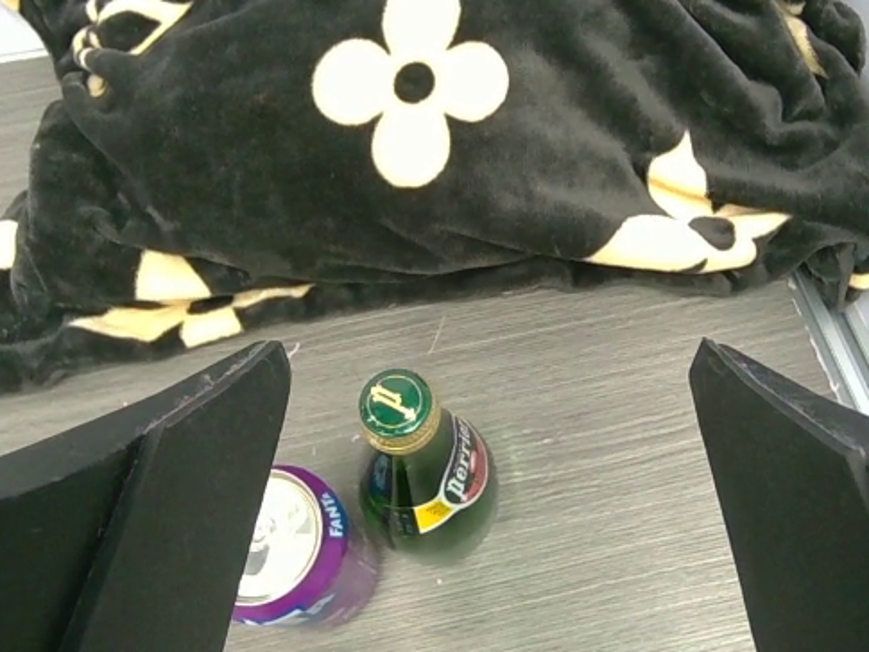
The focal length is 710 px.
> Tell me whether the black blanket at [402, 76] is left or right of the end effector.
Left, no doubt.
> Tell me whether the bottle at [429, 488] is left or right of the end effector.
Left, no doubt.
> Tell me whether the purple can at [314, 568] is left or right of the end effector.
Left, no doubt.
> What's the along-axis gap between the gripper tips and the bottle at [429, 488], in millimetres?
31 millimetres along the approach axis.
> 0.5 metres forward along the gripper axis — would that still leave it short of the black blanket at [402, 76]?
Nope.
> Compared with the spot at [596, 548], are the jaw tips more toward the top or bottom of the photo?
The jaw tips are closer to the top edge than the spot at [596, 548].
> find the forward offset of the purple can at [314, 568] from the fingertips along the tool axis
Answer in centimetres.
That'd be 0.8 centimetres.
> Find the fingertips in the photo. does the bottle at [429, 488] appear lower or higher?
In the photo, the bottle at [429, 488] appears lower than the fingertips.
